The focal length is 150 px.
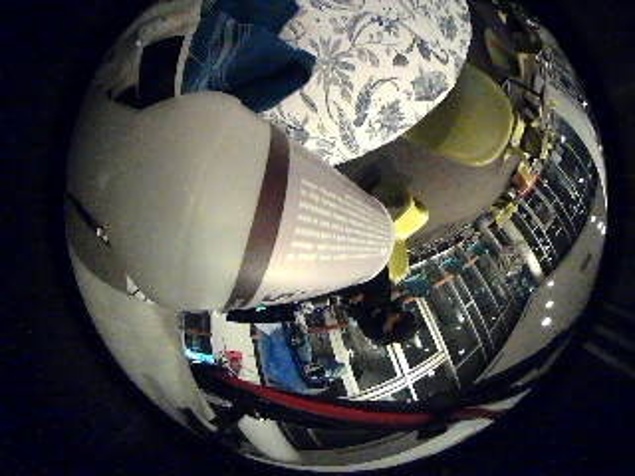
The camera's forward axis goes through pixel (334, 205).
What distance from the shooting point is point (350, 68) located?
0.697 ft

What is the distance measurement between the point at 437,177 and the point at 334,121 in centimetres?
189.7

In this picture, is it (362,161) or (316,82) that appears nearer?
(316,82)

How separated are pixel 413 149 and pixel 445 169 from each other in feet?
2.261

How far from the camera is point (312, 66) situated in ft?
0.436

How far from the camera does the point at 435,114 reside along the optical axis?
1.719 feet

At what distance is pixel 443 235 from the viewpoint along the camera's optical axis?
3.123 m

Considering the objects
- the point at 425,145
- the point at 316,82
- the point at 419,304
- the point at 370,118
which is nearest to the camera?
the point at 316,82

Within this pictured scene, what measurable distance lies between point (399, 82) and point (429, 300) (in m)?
4.298

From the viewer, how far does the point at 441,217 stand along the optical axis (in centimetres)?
242.5

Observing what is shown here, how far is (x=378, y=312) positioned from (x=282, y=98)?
4.399ft

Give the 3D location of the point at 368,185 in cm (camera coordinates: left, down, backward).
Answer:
(-31.9, -15.1, -150.2)

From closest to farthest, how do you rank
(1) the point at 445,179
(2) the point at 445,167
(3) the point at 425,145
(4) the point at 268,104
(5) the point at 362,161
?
(4) the point at 268,104 < (3) the point at 425,145 < (5) the point at 362,161 < (2) the point at 445,167 < (1) the point at 445,179

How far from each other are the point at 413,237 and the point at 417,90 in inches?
112.87

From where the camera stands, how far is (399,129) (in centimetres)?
32.4

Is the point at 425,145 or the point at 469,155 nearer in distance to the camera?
the point at 469,155

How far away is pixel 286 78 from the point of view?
142 mm

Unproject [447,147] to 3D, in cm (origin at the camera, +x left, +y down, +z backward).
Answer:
(-47.0, -22.2, -52.2)

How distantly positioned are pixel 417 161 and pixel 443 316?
3804mm

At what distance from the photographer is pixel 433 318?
8.148 feet

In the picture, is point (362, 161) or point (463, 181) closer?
point (362, 161)

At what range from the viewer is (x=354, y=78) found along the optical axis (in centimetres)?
22.7

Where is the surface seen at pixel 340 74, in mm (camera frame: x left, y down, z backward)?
(-6, -225, -217)
